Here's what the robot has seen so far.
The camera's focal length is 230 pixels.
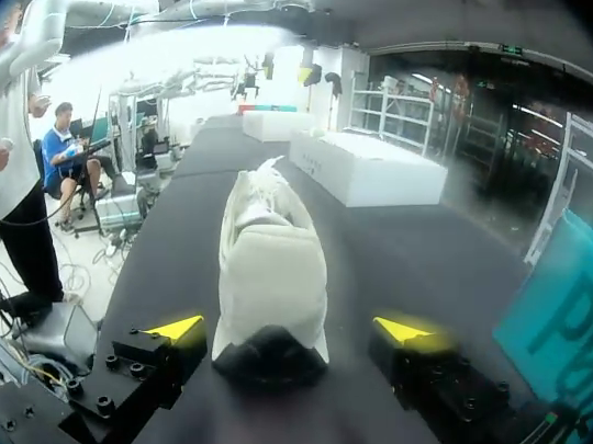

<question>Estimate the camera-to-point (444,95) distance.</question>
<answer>237.7 centimetres</answer>
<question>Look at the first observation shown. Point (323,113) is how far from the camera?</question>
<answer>450.1 centimetres</answer>
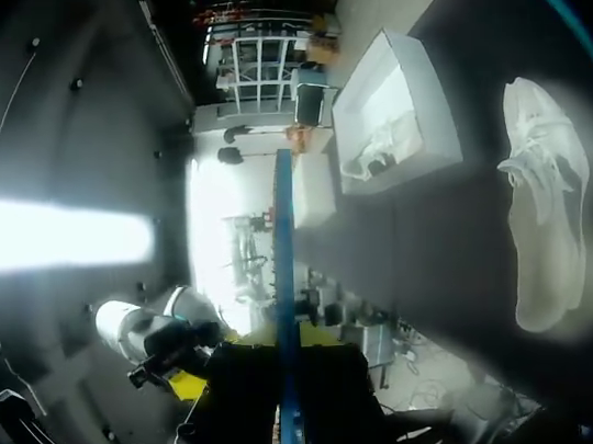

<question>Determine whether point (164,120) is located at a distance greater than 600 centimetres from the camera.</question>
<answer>no</answer>
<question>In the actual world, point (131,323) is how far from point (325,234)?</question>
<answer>108.4 centimetres</answer>
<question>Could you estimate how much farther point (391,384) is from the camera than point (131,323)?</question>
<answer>144.6 centimetres</answer>
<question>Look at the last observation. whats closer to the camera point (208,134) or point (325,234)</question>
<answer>point (325,234)</answer>
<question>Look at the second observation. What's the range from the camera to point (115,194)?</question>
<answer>261.8 centimetres</answer>
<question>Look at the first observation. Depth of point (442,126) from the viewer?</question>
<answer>259.6 centimetres</answer>
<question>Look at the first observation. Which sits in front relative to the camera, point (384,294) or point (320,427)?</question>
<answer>point (320,427)</answer>
